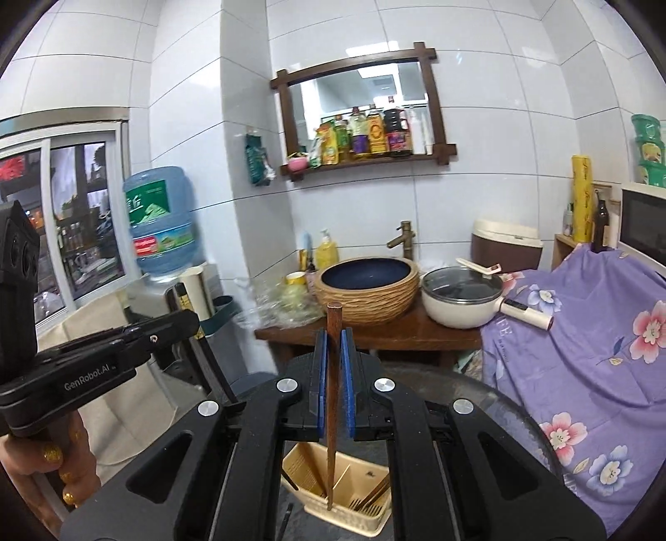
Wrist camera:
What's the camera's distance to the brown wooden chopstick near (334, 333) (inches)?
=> 5.0
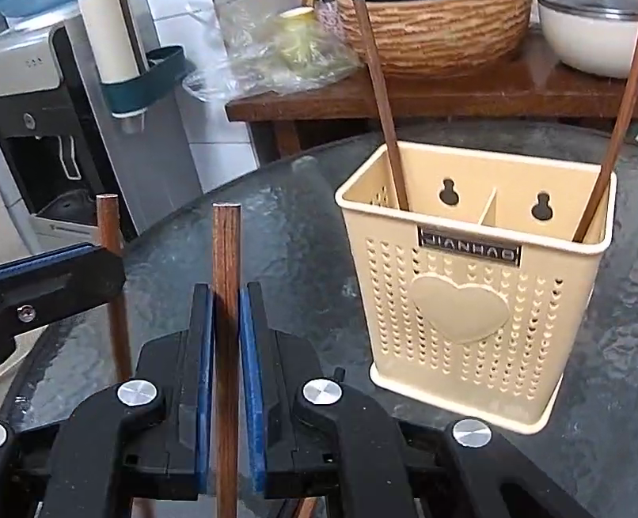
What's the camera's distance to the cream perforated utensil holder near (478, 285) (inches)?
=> 9.3
